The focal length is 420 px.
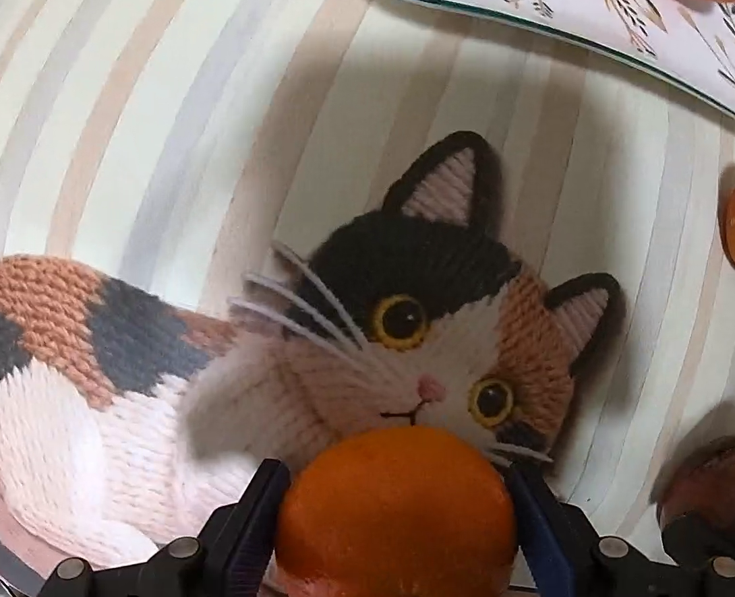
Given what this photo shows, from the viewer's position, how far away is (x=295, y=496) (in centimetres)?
8.8

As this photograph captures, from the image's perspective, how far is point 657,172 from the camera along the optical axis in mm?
130

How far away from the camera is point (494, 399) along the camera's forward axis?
4.90 inches

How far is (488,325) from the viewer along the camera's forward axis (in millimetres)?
124

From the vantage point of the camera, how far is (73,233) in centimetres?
11.0

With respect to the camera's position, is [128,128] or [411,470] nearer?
[411,470]

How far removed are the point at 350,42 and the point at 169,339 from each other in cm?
11.0

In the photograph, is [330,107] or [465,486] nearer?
[465,486]

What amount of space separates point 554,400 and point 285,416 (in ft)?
0.291

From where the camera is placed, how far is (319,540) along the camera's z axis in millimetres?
78

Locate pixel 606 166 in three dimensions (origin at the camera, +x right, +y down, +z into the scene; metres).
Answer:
(0.085, -0.051, 0.127)

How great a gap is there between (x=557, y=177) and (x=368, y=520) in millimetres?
119

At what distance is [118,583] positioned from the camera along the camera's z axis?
2.22 inches

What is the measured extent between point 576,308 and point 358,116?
0.094 meters

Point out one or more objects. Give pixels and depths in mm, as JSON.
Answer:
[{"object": "small orange", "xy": [399, 539], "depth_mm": 76}]

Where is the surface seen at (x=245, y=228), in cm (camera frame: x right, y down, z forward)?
(-3.6, -2.1, 11.6)

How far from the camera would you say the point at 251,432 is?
117 millimetres
